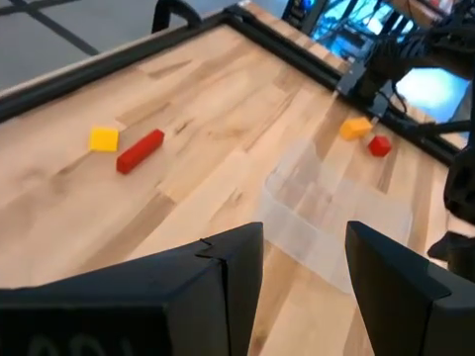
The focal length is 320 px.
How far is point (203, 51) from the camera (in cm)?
63.8
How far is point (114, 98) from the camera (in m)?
0.473
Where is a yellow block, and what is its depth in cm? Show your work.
Location: (356, 128)
Edges: (339, 130), (371, 127)
Span in pixels = sqrt((371 - 339)^2 + (130 - 127)^2) = 32 px
Real span: about 6.5 cm
Depth = focal length * real span / span in pixels = 320 * 6.5 / 32 = 65.0 cm
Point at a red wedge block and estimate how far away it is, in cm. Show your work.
Location: (147, 144)
Edges: (117, 169), (162, 132)
Span in pixels = sqrt((162 - 117)^2 + (169 - 132)^2) = 58 px
Real span: about 7.8 cm
Depth = focal length * real span / span in pixels = 320 * 7.8 / 58 = 43.0 cm
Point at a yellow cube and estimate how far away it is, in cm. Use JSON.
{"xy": [104, 136], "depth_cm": 41.2}
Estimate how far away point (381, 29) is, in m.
3.064
